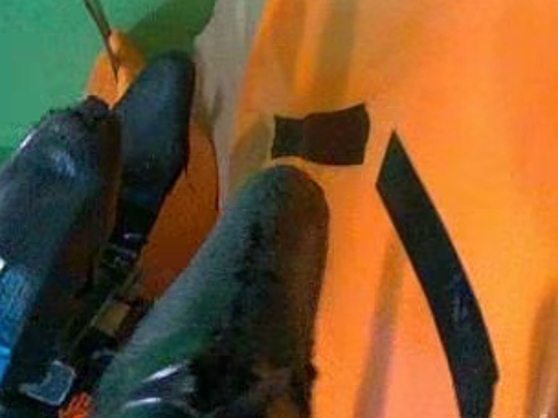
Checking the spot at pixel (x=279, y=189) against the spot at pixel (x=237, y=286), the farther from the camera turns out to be the spot at pixel (x=279, y=189).
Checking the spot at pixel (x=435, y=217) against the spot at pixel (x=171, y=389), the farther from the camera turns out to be the spot at pixel (x=435, y=217).
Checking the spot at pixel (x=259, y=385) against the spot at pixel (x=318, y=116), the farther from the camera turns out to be the spot at pixel (x=318, y=116).
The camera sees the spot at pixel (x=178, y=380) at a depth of 6.7 cm.
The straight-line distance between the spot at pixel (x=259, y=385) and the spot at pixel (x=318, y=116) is 17.8 cm.
